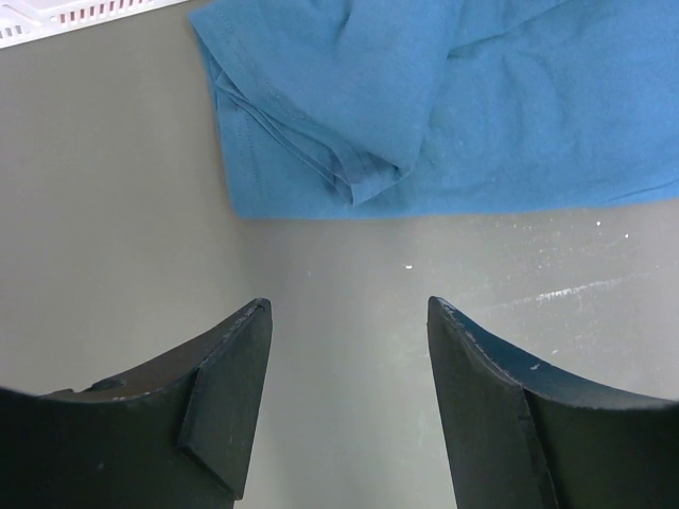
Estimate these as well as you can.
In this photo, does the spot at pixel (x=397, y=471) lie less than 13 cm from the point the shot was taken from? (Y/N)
N
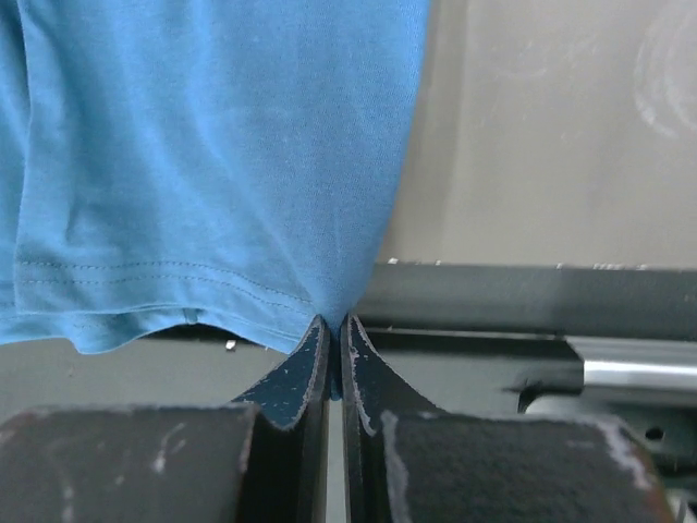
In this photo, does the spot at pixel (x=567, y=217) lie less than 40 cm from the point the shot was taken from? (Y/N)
Y
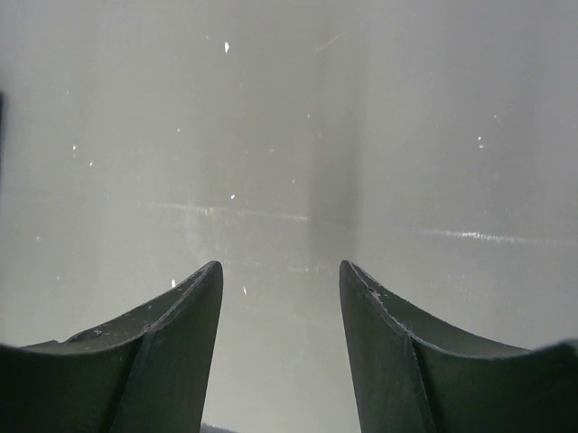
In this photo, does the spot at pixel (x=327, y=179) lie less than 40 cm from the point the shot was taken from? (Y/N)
Y
